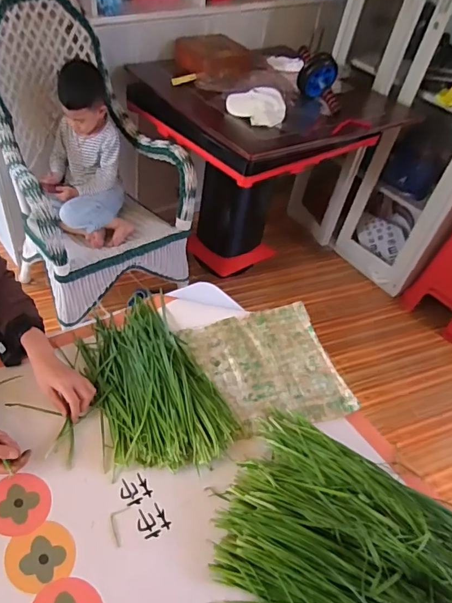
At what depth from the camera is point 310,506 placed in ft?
1.914

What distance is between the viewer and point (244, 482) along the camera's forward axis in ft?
1.995

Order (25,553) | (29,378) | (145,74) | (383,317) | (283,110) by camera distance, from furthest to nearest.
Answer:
1. (383,317)
2. (145,74)
3. (283,110)
4. (29,378)
5. (25,553)

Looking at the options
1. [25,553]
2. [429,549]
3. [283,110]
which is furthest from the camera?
[283,110]

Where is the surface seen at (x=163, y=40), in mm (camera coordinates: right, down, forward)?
(-258, -942, 1914)

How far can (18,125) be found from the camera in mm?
1578

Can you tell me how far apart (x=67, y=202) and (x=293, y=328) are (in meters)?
1.054

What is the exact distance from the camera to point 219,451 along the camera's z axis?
66.8cm

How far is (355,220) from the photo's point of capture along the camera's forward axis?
2263 millimetres

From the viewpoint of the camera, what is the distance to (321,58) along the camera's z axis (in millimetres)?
1738

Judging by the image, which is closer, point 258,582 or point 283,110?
point 258,582

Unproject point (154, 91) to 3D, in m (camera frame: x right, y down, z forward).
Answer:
(-0.270, -0.696, 1.719)

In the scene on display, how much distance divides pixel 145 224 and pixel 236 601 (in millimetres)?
1427

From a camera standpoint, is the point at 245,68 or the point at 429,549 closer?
the point at 429,549

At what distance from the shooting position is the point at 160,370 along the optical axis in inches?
29.45

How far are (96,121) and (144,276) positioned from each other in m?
0.622

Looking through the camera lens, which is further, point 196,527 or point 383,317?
point 383,317

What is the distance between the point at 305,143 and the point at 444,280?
0.881 metres

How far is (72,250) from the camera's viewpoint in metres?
1.464

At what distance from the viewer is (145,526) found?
56.9 cm

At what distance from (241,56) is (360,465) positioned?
169.3cm

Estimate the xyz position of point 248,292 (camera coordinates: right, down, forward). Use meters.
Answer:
(0.091, -0.013, 2.117)

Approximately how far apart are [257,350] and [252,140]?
94.4 centimetres
